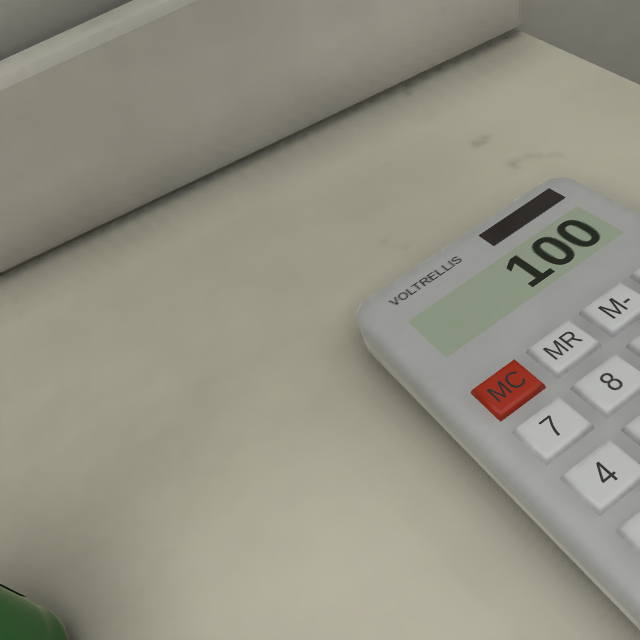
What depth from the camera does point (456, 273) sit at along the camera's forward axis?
0.20 m

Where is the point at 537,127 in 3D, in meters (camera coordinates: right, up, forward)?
(0.104, 0.092, 0.277)

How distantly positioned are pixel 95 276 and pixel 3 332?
0.171 ft

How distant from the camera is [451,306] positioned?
194mm

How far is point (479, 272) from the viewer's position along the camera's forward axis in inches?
7.86

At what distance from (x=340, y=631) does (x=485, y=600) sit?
39 millimetres

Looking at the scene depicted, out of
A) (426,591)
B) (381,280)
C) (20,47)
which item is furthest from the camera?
(20,47)

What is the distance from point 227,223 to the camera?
0.30 m

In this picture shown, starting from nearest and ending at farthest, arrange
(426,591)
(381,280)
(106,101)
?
(426,591) < (381,280) < (106,101)

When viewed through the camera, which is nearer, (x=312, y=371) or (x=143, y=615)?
(x=143, y=615)

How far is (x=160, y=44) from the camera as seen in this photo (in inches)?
11.04

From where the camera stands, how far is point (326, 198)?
0.945 ft

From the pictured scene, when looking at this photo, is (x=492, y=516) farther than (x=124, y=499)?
No

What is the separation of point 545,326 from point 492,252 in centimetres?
3.7

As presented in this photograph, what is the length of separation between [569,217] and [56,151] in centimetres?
24.4

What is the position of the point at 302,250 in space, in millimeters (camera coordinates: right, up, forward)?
(-8, 32, 266)

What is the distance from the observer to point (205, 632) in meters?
0.17

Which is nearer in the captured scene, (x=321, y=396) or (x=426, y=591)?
(x=426, y=591)

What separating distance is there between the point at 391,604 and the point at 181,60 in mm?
259

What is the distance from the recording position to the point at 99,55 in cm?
27.4

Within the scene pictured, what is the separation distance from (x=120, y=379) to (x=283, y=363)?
7.3 cm

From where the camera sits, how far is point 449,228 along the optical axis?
24.8cm

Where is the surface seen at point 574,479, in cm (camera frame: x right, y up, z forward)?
(6.4, -4.0, 14.6)
